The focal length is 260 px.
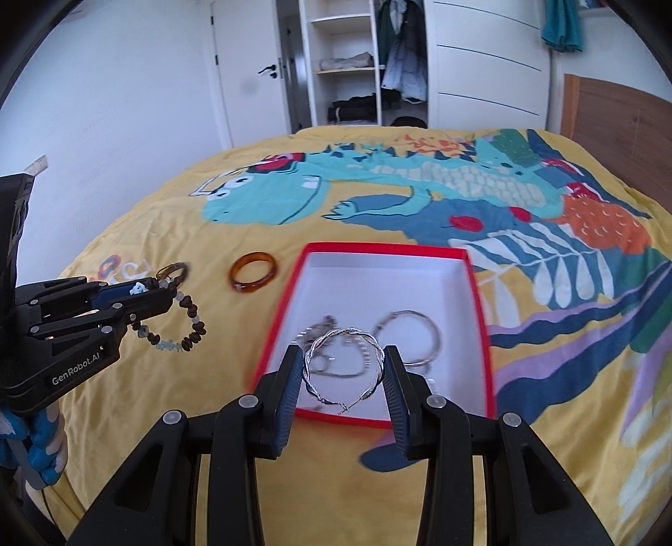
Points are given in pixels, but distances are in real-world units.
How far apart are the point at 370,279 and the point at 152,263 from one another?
0.420 meters

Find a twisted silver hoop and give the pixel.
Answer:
(345, 370)

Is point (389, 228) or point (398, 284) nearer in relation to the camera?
point (398, 284)

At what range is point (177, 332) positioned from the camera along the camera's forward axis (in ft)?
0.963

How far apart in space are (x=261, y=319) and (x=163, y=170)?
1949 mm

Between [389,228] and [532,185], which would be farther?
[532,185]

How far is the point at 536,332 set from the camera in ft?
0.769

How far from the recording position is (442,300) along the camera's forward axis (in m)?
0.286

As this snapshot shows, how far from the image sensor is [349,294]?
307mm

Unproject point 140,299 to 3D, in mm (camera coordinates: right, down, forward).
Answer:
(-129, 8, 128)

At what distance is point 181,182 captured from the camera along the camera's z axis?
79.2cm

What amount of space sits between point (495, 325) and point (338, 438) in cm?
20.3

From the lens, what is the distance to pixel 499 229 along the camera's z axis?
372mm

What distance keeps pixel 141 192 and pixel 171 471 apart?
78.96 inches

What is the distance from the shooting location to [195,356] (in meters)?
0.264

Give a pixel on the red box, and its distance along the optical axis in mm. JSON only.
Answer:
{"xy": [277, 319], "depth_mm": 254}

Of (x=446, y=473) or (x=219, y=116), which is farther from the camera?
(x=219, y=116)

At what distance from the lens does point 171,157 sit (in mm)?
1515

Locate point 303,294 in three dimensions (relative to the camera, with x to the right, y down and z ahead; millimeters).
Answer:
(-47, 10, 314)
